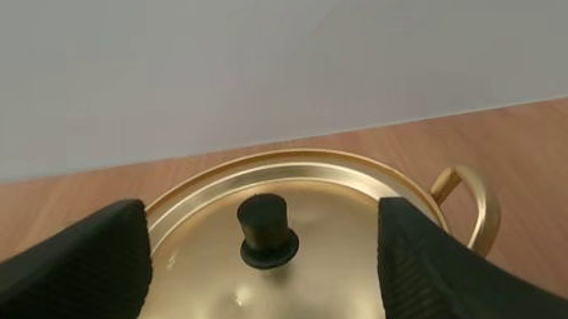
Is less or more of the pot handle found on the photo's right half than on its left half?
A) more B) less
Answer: A) more
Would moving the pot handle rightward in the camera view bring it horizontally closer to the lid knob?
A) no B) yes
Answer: A) no
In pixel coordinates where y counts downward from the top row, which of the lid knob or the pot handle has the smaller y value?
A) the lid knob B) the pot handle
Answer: B) the pot handle
